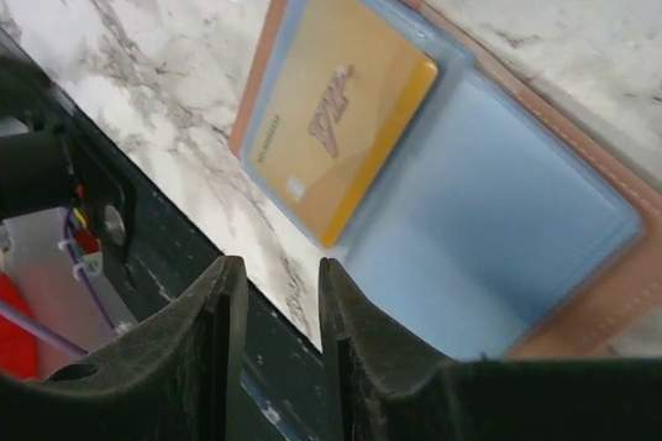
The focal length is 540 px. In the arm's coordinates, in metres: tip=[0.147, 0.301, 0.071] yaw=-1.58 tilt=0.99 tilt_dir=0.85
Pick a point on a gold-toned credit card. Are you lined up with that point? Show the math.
Gold-toned credit card: at (356, 77)
Spot straight below the gripper: (395, 228)
Error right in the picture ≈ -0.015 m
Error up in the picture ≈ 0.049 m
Picture right, in the arm's axes = (cos(yaw), sin(yaw)) = (cos(-1.58), sin(-1.58)) = (-0.009, -1.000)
Picture up, in the arm's axes = (-sin(yaw), cos(yaw)) = (1.000, -0.009)
Move = error right · picture right + error up · picture up = -0.015 · (-0.009, -1.000) + 0.049 · (1.000, -0.009) = (0.049, 0.015) m
New position = tip + move = (0.147, 0.301) + (0.049, 0.015) = (0.196, 0.316) m
Length of the move = √(0.049² + 0.015²) = 0.051 m
Lined up (within 0.02 m)? 0.051 ≥ 0.02, so no
